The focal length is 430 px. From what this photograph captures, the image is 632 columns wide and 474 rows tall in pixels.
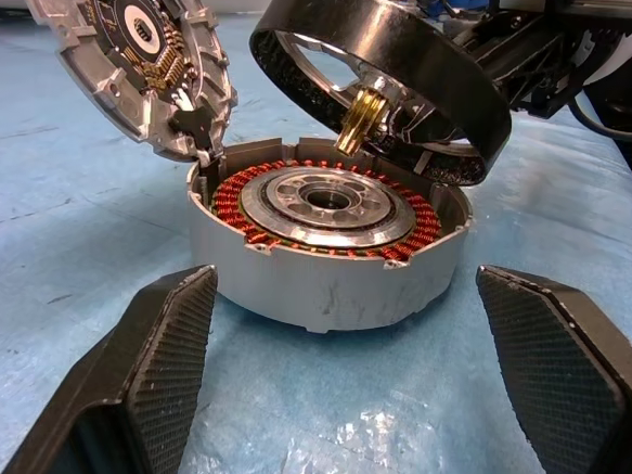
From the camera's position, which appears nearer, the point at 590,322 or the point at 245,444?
the point at 590,322

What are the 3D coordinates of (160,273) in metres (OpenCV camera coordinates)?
(-0.053, 0.013, 0.144)

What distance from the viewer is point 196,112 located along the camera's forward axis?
0.503ft

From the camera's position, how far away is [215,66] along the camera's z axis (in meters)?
0.18

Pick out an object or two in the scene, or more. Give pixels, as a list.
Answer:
- motor housing [327,250]

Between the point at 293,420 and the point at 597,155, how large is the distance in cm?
36.8

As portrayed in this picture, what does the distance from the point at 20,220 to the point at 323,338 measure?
12.4 centimetres

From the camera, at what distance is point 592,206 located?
0.25 metres

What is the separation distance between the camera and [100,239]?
0.511 ft

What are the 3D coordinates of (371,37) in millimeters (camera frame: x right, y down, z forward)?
(12, -43, 92)

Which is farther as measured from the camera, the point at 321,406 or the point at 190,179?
the point at 190,179

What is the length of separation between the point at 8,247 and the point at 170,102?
0.246 ft

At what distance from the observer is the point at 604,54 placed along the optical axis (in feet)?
0.57

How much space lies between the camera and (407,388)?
0.380 ft

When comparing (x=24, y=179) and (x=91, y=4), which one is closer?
(x=91, y=4)

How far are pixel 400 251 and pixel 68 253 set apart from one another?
11.2 centimetres

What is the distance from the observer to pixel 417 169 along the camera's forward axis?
0.550 feet

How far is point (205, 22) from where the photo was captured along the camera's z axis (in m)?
0.17
